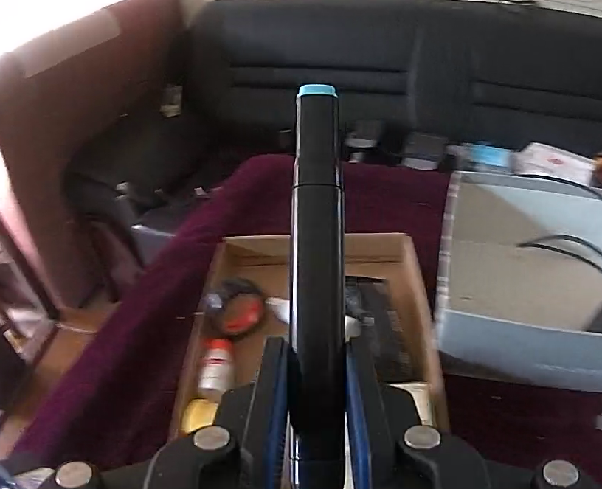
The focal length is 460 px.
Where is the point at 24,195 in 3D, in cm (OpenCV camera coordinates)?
(-81.4, -13.8, 115.7)

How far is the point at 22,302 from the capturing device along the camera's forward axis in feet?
4.867

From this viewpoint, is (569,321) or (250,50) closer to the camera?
(569,321)

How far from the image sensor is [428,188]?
612mm

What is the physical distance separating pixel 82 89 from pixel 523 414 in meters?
1.399

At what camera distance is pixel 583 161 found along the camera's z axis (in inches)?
41.38

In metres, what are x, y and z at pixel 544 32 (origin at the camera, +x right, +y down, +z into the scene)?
(0.735, -0.643, 1.128)

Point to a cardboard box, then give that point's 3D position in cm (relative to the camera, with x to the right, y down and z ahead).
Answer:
(413, 278), at (11.1, 3.4, 44.0)

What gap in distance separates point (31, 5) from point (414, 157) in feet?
6.855

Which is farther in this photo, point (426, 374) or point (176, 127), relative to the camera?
point (176, 127)

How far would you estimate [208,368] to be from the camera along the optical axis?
0.378 m

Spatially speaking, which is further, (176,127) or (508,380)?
(176,127)

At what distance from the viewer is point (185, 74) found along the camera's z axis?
1.549 metres

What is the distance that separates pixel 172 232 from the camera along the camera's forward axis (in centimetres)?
120.3

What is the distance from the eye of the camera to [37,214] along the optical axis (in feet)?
4.004

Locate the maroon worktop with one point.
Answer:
(541, 456)

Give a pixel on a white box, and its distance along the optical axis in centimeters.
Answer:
[579, 360], 31.4 centimeters

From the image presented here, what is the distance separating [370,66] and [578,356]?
1.204m

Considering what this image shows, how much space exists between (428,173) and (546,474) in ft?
1.998

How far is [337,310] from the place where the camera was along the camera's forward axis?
0.397 ft
